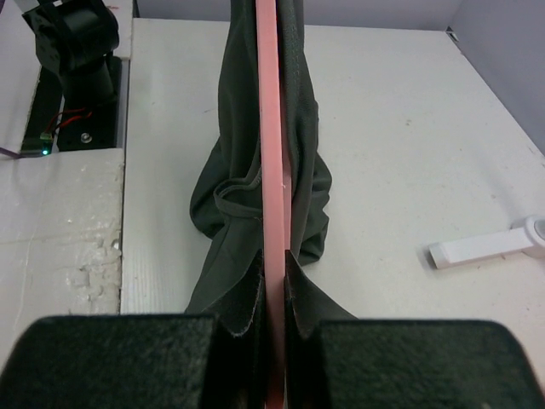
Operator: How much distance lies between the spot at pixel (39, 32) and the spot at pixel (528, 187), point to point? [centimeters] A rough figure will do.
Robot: Roughly 72 cm
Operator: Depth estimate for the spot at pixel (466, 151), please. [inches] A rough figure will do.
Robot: Roughly 22 in
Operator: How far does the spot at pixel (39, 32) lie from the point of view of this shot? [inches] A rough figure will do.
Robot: Roughly 15 in
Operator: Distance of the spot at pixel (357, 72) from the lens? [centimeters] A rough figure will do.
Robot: Roughly 65 cm
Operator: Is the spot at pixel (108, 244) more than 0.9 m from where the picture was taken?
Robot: No
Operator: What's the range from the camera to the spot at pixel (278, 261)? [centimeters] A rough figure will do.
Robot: Roughly 11 cm
